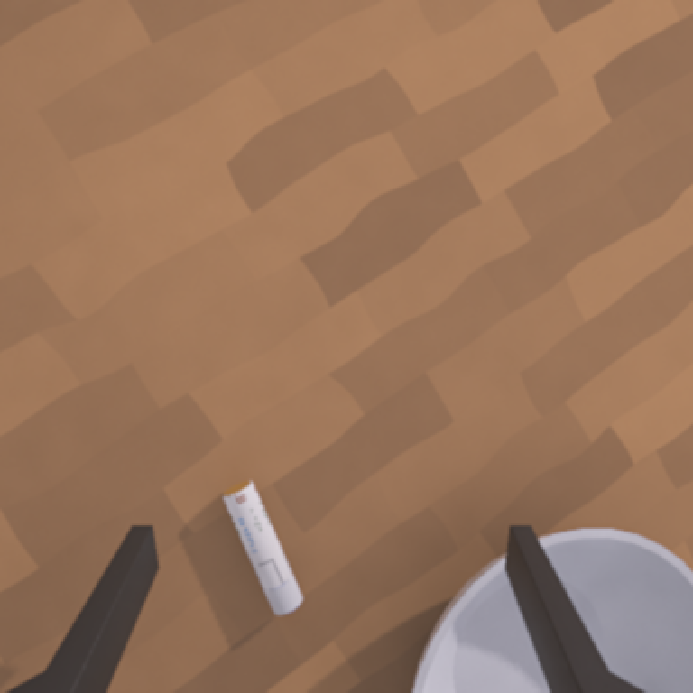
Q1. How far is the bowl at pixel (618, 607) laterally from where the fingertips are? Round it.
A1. Right by 0.11 meters.

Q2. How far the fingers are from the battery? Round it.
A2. About 0.03 meters.

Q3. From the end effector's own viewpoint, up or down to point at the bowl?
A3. Down.

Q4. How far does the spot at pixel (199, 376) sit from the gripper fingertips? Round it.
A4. About 0.07 meters.

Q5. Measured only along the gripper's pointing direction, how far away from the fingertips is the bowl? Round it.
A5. About 0.04 meters.

